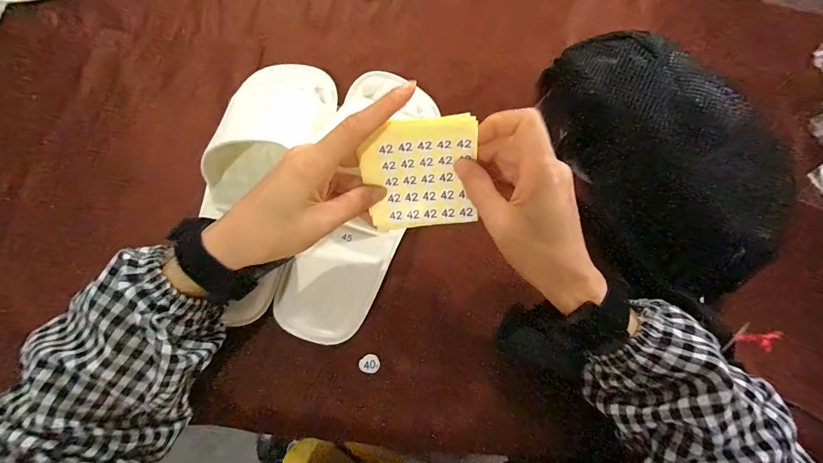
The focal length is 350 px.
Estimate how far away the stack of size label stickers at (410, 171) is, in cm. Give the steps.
Opposite edges: (357, 156), (477, 156)
Real span: about 9.0 cm
Span in the image = 477 - 357 = 120 px
Depth = focal length * real span / span in the image = 350 * 9.0 / 120 = 26.2 cm
